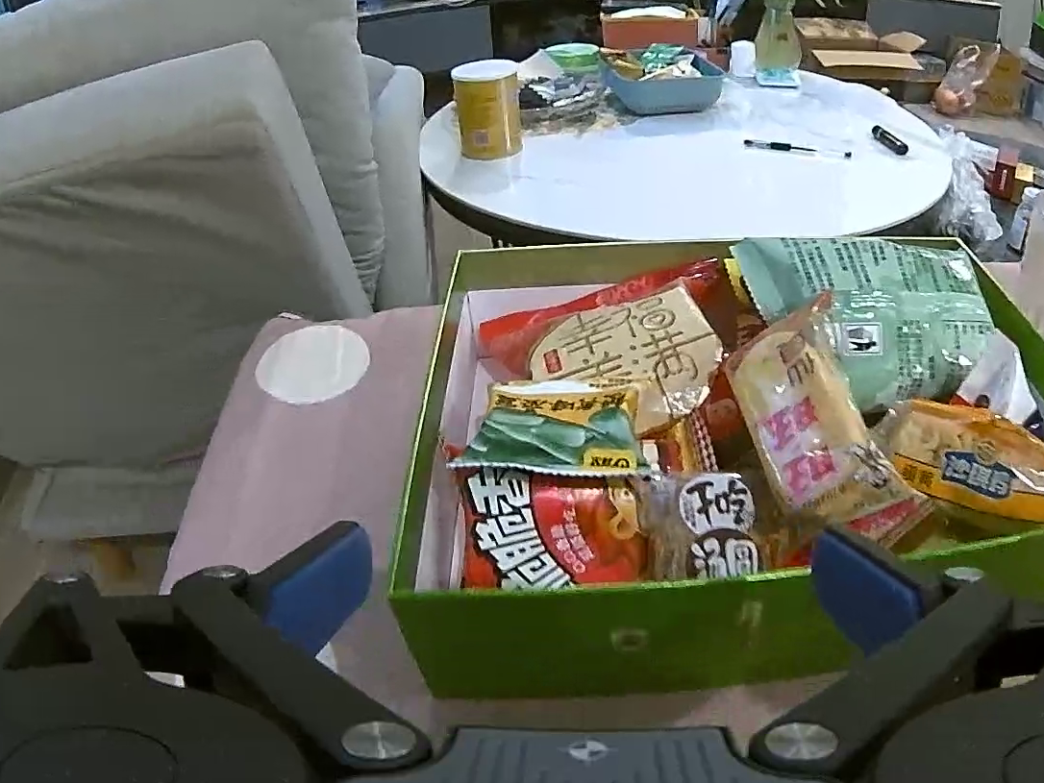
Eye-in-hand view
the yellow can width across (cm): 7.9
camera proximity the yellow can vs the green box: green box
